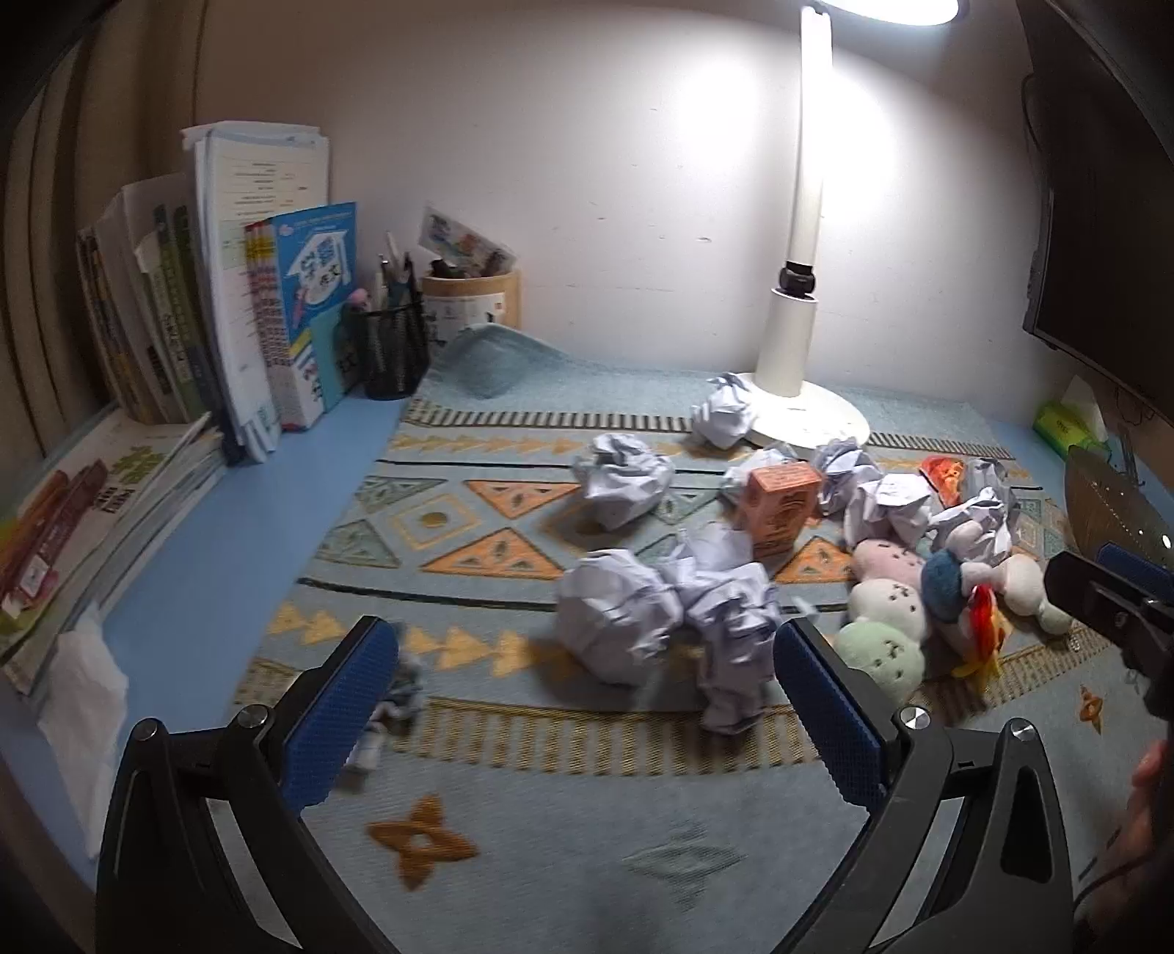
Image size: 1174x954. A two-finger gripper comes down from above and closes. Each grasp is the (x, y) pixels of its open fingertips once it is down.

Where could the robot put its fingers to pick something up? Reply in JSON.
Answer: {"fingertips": [[560, 488], [683, 494]]}

